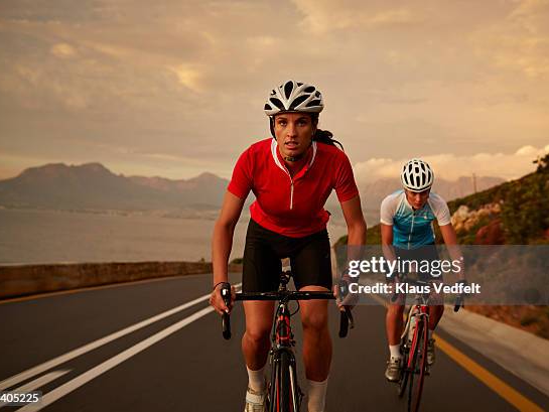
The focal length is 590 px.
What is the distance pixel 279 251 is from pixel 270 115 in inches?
36.6

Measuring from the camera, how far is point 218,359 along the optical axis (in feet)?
22.5

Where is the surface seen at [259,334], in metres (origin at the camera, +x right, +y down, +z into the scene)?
(-0.09, 0.81, 3.67)

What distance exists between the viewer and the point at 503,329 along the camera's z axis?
825cm

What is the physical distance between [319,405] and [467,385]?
2.59m

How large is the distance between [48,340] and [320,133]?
532 cm

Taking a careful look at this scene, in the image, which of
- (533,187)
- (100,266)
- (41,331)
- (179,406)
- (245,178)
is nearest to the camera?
(245,178)

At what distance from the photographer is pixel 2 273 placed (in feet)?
39.7

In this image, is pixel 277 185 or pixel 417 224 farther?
pixel 417 224

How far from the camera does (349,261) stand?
11.5ft

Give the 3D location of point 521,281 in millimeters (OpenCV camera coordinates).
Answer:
(4362, 1335, 10319)

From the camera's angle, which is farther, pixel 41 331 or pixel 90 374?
pixel 41 331

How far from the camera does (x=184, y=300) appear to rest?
13414mm

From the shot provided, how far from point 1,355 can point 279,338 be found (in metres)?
4.41

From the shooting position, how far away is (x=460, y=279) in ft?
16.2

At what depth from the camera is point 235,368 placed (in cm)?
638

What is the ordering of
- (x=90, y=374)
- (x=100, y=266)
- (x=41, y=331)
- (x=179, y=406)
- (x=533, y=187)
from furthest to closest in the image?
(x=100, y=266) > (x=533, y=187) > (x=41, y=331) > (x=90, y=374) > (x=179, y=406)

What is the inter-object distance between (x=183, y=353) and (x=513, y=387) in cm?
374

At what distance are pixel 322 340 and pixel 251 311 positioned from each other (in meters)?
0.48

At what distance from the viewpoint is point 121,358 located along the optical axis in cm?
669

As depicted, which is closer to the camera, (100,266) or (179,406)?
(179,406)

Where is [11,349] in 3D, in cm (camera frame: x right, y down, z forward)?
(-308, 168, 692)

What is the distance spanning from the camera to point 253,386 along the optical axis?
374 cm
